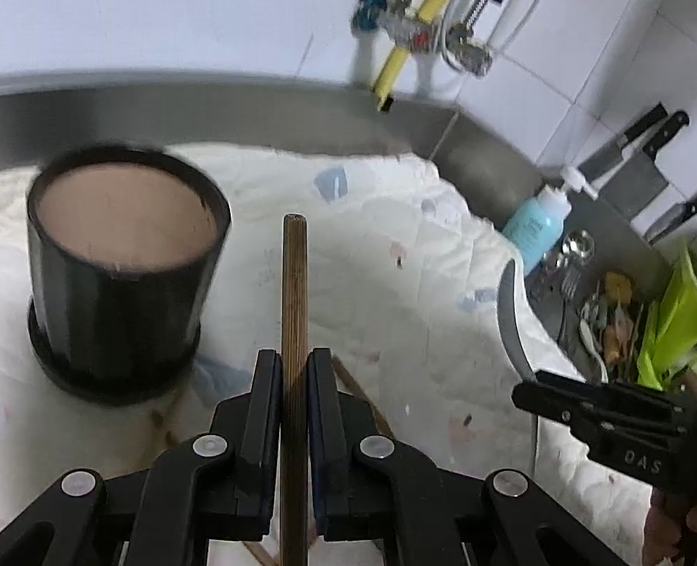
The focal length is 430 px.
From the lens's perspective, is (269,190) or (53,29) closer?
(53,29)

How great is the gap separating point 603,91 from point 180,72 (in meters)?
0.635

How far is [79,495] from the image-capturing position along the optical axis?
61 millimetres

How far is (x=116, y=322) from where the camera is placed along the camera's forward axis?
176mm

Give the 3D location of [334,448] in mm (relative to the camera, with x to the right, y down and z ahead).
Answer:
(-2, 35, 85)

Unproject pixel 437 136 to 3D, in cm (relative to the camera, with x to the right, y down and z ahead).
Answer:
(13.8, -21.9, 62.0)

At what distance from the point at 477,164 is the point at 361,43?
0.280 m

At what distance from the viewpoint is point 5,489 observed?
15.2 centimetres

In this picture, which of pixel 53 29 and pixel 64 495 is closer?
pixel 64 495

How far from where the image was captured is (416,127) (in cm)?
56.3

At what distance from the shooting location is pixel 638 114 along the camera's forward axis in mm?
609

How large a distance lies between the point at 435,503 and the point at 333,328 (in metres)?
0.276

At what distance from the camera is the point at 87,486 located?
6.3 cm

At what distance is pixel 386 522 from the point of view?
0.241 ft

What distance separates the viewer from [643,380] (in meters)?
0.439

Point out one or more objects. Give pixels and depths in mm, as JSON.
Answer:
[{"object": "single brown chopstick", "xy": [295, 294], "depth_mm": 123}]

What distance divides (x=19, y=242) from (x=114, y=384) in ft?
0.470

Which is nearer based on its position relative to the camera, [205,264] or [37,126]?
[205,264]
